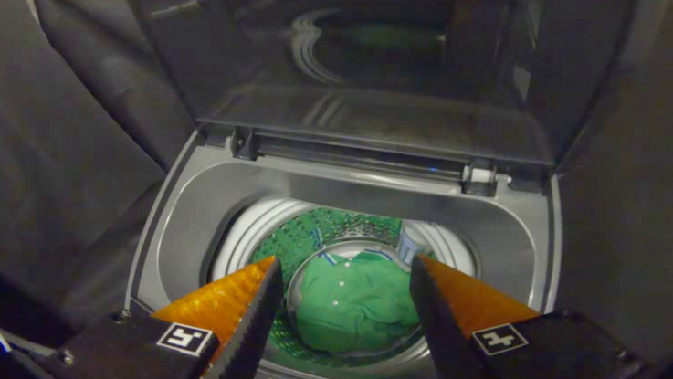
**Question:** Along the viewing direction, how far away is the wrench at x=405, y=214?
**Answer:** I'd need a view that shows the wrench, and this one doesn't.

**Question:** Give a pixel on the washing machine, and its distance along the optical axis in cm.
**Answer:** x=187, y=198, 26.9 centimeters

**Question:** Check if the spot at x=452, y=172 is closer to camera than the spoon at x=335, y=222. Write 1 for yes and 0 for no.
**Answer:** I don't see any spoon in this image.

